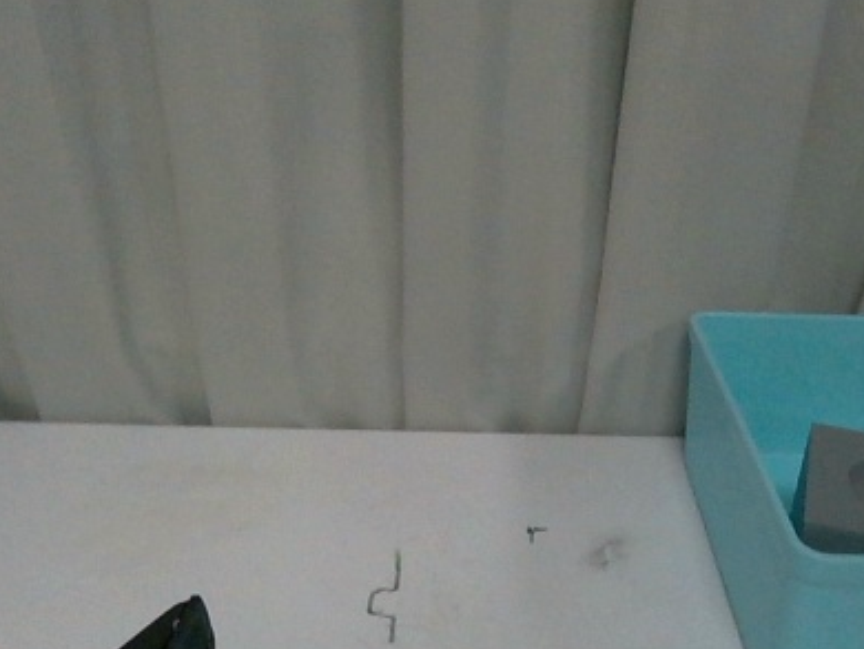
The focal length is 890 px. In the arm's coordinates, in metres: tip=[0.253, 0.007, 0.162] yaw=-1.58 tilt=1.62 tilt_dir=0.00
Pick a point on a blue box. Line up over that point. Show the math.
Blue box: pixel (836, 627)
Going straight down, the gripper lands: below the picture
Error right in the picture ≈ 0.152 m
Error up in the picture ≈ 0.211 m
Picture right, in the arm's axes = (cos(yaw), sin(yaw)) = (cos(-1.58), sin(-1.58)) = (-0.009, -1.000)
Picture up, in the arm's axes = (-sin(yaw), cos(yaw)) = (1.000, -0.009)
Move = error right × picture right + error up × picture up = 0.152 × (-0.009, -1.000) + 0.211 × (1.000, -0.009) = (0.210, -0.154) m
Goal = tip + move = (0.253, 0.007) + (0.210, -0.154) = (0.463, -0.147) m
Length of the move = √(0.210² + (-0.154)²) = 0.260 m
Lined up before moving (within 0.02 m)? 0.260 ≥ 0.02, so no
